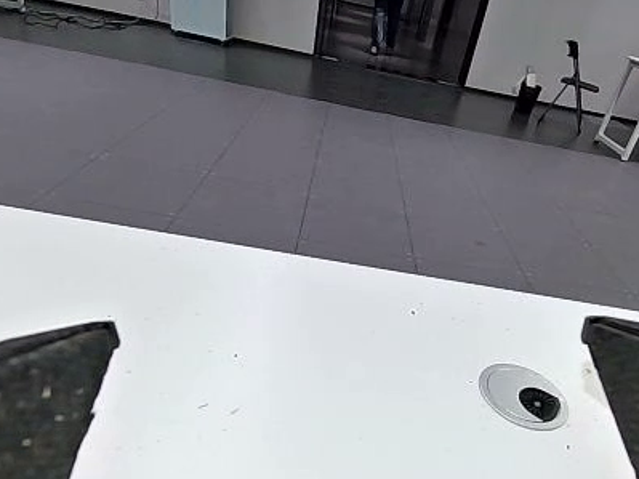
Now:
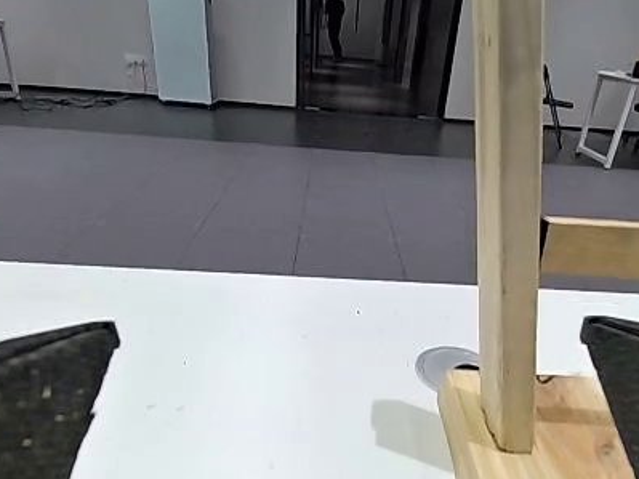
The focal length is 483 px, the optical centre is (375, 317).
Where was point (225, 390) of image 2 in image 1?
[280, 404]
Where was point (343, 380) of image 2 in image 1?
[401, 403]
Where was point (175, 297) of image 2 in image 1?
[219, 285]
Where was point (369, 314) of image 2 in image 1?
[421, 326]
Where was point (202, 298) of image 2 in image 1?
[248, 289]
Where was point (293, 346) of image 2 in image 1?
[347, 358]
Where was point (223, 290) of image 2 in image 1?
[269, 282]
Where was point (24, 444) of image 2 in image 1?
on the gripper
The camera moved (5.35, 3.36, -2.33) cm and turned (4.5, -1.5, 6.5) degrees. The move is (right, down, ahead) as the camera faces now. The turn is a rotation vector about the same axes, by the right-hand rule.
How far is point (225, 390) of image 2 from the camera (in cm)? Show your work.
Match in image 1: (280, 404)
Lens distortion: small
Without the rotation = (280, 404) rotated by (-4.5, 1.5, -6.5) degrees = (304, 453)
Shift in x = 304 - 225 = 79 px
Pixels from centre = 304 - 375 = -71 px
Depth = (focal length · move right - pixels from centre · move ahead) / shift = (483 · 5.35 - (-71) · (-2.33)) / 79 = (2584.05 - 165.43) / 79 = 2418.62 / 79 = 30.6 cm
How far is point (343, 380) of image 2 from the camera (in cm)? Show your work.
Match in image 1: (401, 403)
Lens distortion: small
Without the rotation = (401, 403) rotated by (-4.5, 1.5, -6.5) degrees = (426, 439)
Shift in x = 426 - 343 = 83 px
Pixels from centre = 426 - 375 = 51 px
Depth = (focal length · move right - pixels from centre · move ahead) / shift = (483 · 5.35 - 51 · (-2.33)) / 83 = (2584.05 - (-118.83)) / 83 = 2702.88 / 83 = 32.6 cm
